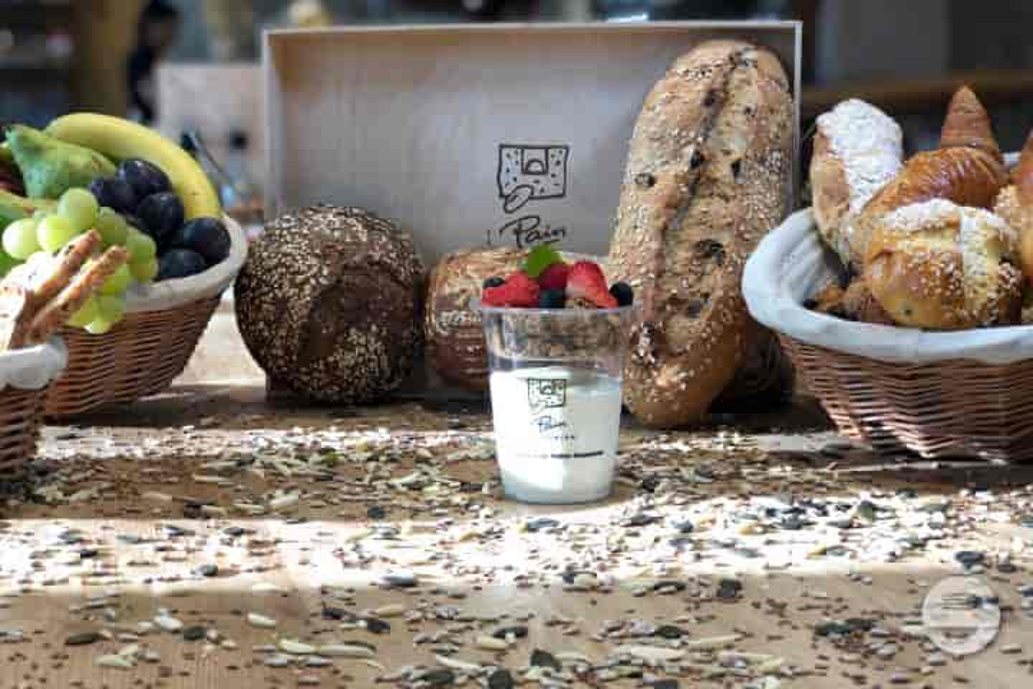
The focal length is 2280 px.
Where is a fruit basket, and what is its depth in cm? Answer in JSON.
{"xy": [144, 339], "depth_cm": 176.9}
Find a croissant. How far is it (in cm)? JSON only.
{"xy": [941, 171], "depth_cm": 162.4}
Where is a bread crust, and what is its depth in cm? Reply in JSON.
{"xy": [699, 221], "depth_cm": 177.0}
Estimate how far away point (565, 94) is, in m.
1.944
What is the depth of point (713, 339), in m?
1.731
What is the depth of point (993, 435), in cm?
157.6
